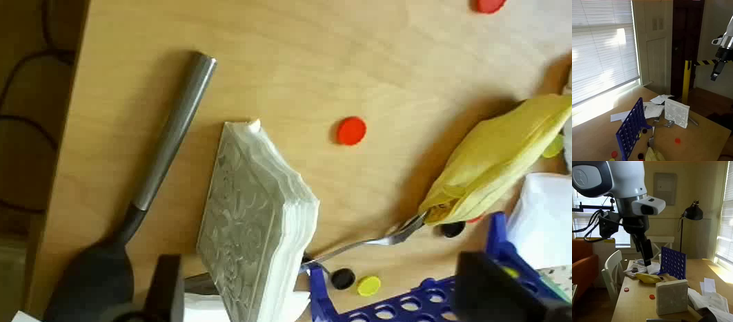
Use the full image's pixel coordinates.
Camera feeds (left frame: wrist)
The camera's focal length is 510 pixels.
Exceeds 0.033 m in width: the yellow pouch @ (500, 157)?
yes

